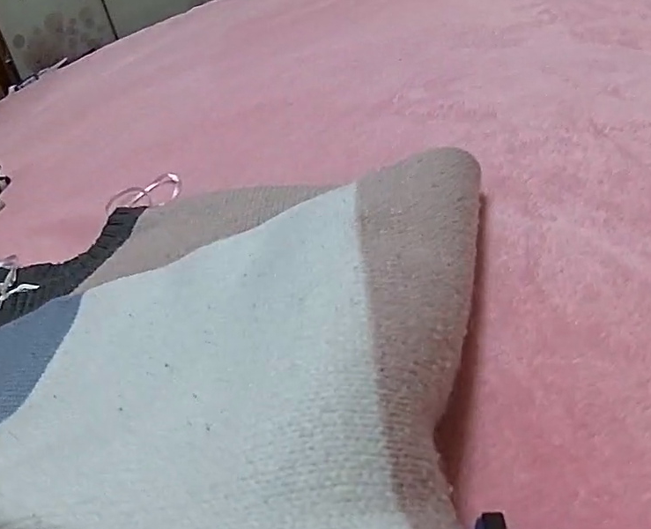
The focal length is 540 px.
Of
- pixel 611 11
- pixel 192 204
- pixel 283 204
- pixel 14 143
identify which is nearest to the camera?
pixel 283 204

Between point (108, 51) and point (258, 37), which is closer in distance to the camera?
point (258, 37)

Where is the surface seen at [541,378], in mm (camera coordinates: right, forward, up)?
(61, 142, -31)

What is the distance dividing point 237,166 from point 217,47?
47.2 cm

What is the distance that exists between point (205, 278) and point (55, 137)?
587 mm

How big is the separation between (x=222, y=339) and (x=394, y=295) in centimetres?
5.3

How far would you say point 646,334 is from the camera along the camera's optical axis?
141 mm

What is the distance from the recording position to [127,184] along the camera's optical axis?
365 mm

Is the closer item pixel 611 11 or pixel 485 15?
pixel 611 11

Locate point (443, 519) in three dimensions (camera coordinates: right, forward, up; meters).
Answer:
(0.023, 0.100, -0.052)

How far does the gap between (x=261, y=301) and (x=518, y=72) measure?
0.799ft

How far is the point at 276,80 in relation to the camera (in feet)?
1.434

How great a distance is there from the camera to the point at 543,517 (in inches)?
4.43

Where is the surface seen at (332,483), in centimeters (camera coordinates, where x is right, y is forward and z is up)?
(0.1, 10.3, -4.4)

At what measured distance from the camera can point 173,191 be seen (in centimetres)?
32.1

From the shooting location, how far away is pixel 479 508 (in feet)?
0.392

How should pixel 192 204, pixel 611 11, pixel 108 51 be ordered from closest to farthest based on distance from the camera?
1. pixel 192 204
2. pixel 611 11
3. pixel 108 51

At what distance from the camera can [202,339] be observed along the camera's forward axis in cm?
16.6

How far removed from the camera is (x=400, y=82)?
34.5cm

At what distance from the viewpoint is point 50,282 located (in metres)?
0.286

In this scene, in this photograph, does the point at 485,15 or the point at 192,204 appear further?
the point at 485,15

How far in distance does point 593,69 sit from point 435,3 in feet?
0.957

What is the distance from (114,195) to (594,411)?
0.332 m
